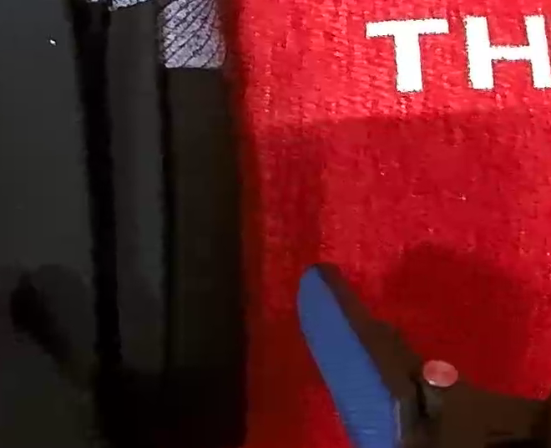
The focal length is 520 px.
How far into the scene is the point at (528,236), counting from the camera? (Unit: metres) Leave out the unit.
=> 0.151
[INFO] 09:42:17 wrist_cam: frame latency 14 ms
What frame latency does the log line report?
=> 14 ms
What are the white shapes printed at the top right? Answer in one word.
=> Letters
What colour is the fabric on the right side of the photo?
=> Bright red
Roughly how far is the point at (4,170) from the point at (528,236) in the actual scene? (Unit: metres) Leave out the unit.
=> 0.157
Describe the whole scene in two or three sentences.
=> A bright fabric surface with white capital letters fills the right side of the view, and a dark, glossy surface with black vertical bands is on the left. A gripper finger with a blue pad reaches in from the bottom, casting shadows on the fabric.
